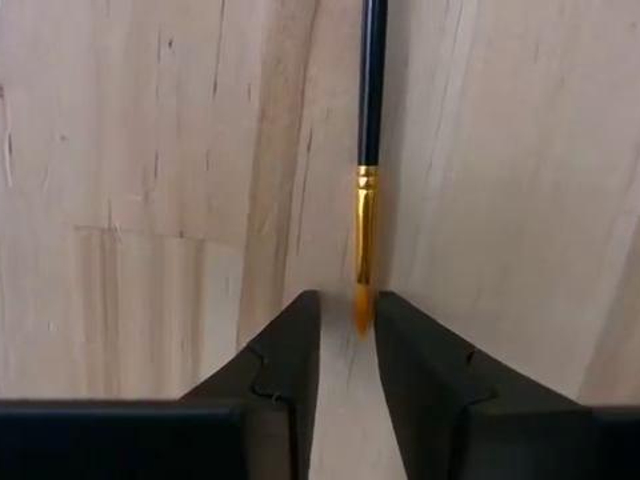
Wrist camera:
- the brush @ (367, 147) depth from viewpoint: 85 millimetres.
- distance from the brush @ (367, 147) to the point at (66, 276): 70 millimetres.
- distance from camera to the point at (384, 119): 85 millimetres.
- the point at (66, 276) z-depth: 92 millimetres.
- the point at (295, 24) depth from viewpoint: 80 millimetres.
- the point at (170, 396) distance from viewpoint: 101 millimetres.
